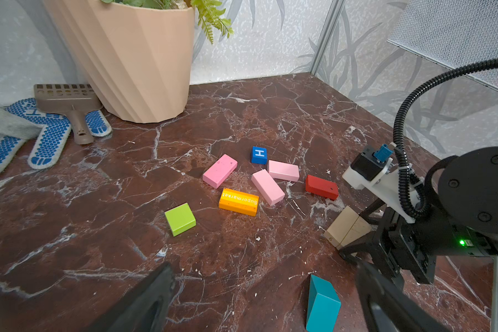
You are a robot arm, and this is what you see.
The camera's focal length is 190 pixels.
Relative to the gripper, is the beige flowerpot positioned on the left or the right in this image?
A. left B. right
A.
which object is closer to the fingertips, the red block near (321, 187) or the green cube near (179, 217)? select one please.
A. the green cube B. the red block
A.
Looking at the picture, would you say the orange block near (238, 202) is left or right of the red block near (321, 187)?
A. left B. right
A.
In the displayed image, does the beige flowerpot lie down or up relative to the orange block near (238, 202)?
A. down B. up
B.
